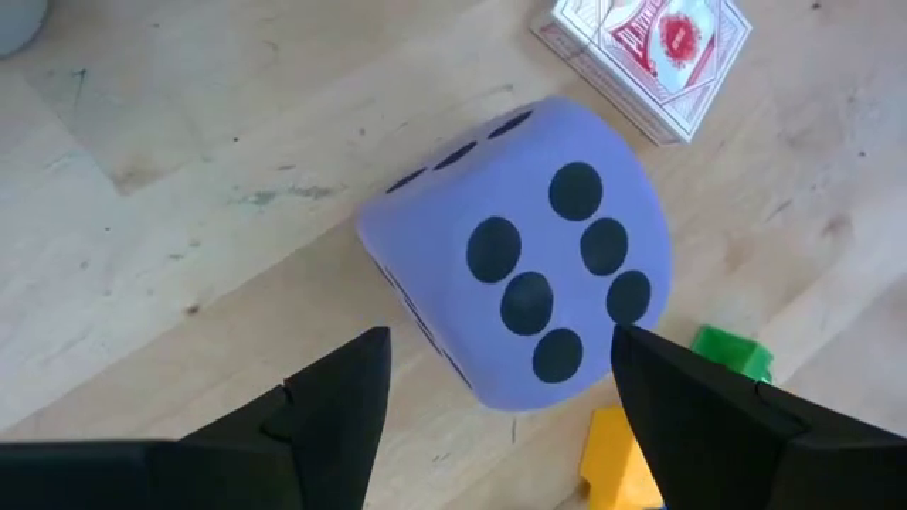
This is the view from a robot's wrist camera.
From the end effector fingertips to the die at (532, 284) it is 0.023 metres.
